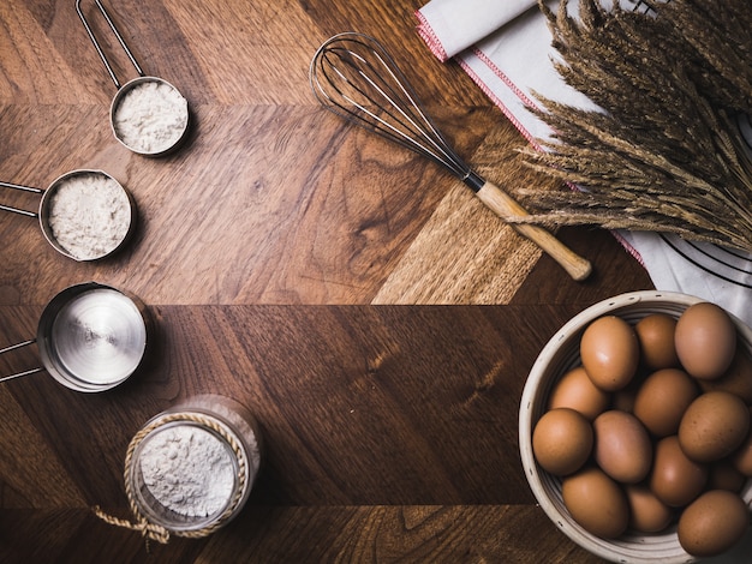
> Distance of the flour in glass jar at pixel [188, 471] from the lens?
721 millimetres.
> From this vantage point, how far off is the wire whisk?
778 millimetres.
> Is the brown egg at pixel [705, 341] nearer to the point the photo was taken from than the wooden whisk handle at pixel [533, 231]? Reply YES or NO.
YES.
